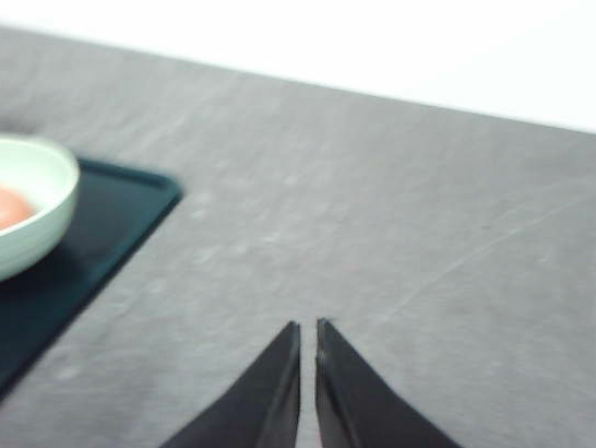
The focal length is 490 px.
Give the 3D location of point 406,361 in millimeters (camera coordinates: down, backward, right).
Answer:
(86, -310, 68)

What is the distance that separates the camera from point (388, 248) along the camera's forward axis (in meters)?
0.403

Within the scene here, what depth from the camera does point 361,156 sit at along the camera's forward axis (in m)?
0.532

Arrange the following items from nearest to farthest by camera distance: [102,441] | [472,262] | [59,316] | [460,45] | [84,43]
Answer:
[102,441] → [59,316] → [472,262] → [460,45] → [84,43]

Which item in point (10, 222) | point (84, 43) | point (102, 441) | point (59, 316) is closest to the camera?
point (102, 441)

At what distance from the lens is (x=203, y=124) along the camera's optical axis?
55.9 centimetres

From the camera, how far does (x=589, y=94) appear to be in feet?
2.054

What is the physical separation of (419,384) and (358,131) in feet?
1.153

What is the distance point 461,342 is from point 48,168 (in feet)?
1.019

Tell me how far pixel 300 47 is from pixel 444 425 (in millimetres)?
552

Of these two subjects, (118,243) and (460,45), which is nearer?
(118,243)

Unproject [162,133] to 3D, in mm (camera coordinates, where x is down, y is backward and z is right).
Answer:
(-96, -529, -145)

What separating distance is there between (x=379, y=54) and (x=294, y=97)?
0.132 metres

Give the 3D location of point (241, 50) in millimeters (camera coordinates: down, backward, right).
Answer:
(-250, -713, -81)

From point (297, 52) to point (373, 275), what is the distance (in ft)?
1.406

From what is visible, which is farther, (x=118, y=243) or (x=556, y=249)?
(x=556, y=249)

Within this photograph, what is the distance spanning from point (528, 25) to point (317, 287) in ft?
1.523

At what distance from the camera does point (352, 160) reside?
1.714ft

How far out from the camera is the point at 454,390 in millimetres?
295

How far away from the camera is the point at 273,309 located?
1.100ft

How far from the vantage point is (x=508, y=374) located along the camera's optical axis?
30.8 cm

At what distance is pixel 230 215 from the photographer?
41.8cm
